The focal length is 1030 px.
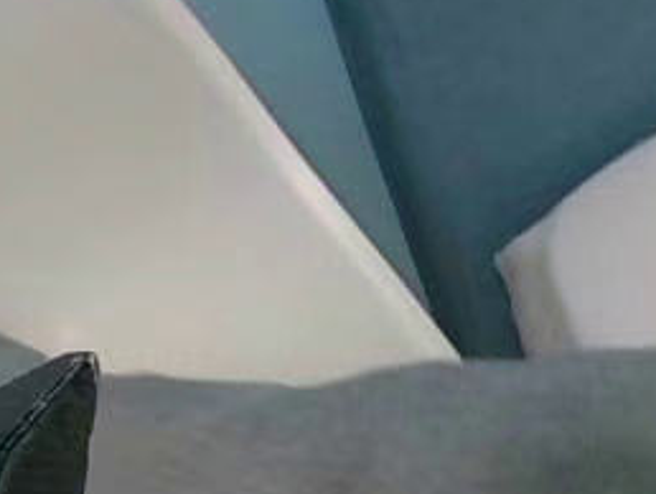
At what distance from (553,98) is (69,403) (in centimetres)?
34.5

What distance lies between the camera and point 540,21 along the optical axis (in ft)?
1.311

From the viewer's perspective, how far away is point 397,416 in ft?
0.811

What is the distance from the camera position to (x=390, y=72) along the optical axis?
1.297 feet

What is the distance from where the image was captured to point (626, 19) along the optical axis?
0.409m

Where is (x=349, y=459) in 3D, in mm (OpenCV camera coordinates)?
(5, 48, 234)

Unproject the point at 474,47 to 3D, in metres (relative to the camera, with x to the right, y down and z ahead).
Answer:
(0.056, -0.077, 0.399)

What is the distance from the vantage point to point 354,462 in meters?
0.233

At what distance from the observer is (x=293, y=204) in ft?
1.492

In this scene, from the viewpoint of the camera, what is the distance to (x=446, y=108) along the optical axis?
0.408 metres

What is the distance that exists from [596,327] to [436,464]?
0.336 feet

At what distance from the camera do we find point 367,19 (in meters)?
0.383

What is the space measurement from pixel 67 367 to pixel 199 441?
0.465 feet

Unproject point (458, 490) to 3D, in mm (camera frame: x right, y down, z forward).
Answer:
(28, 53, 223)

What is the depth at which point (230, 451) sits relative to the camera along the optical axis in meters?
0.240

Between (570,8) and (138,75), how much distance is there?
175 mm
